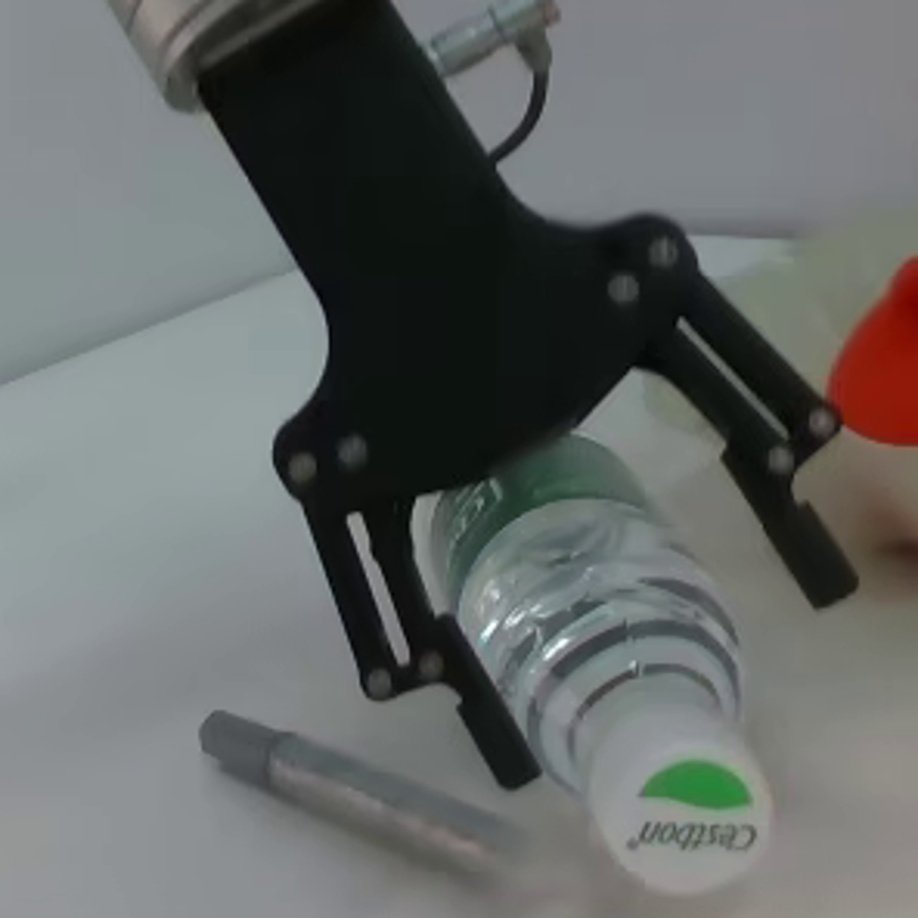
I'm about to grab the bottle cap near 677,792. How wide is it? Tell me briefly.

A grasp on the bottle cap near 677,792 requires a jaw opening of about 3.1 centimeters.

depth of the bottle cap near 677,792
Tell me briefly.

Along the camera's viewing axis, the bottle cap near 677,792 is 35.4 centimeters out.

